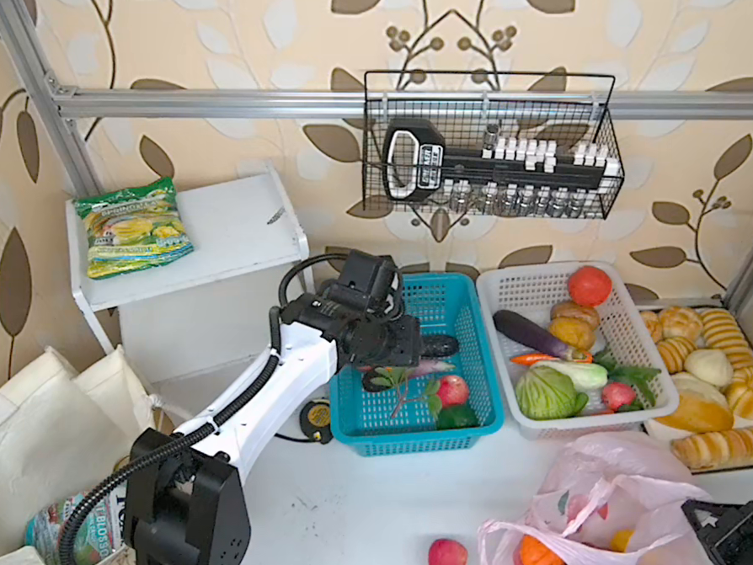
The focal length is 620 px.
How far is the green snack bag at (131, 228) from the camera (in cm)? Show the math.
Endpoints: (82, 240), (180, 215)
Real size ≈ 12.7 cm
Size in pixels = sqrt((180 - 82)^2 + (240 - 215)^2) = 101 px
Distance = focal length * real size / size in pixels = 620 * 12.7 / 101 = 78.0 cm
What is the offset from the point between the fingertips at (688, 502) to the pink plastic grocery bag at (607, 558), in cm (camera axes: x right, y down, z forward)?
-10.8, 5.5, -3.8
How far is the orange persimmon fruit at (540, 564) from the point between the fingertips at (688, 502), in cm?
21.2
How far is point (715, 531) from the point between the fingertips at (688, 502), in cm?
10.6
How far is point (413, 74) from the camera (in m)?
0.915
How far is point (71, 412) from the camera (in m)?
0.805
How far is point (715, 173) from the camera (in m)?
1.039
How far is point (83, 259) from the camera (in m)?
0.787
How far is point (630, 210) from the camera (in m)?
1.092
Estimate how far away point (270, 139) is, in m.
0.996
